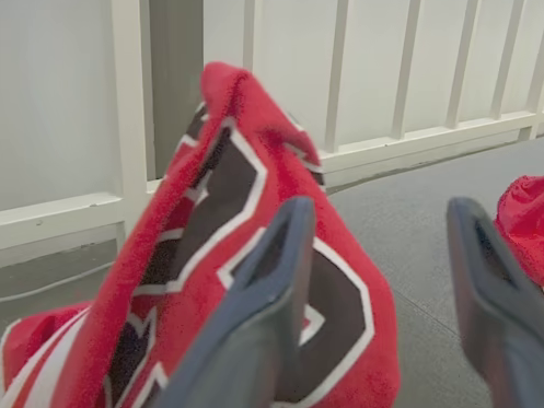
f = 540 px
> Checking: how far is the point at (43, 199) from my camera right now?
Around 1.020 meters.
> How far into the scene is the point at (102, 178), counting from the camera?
Around 1.069 meters.
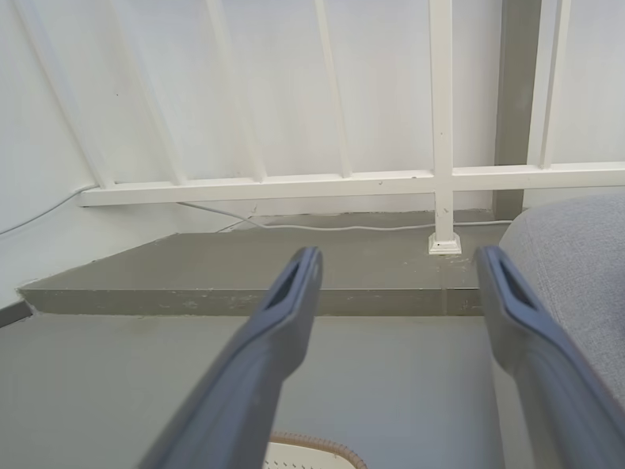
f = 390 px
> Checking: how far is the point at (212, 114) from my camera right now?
Around 1.083 meters.
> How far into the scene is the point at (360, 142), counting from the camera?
Around 1.017 meters.
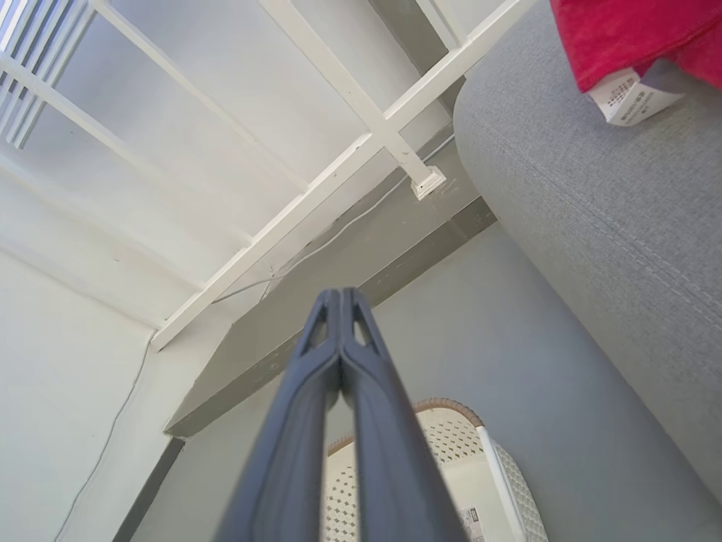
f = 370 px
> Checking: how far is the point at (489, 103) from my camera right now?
Around 0.382 meters.
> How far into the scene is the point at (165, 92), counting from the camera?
Around 0.842 meters.
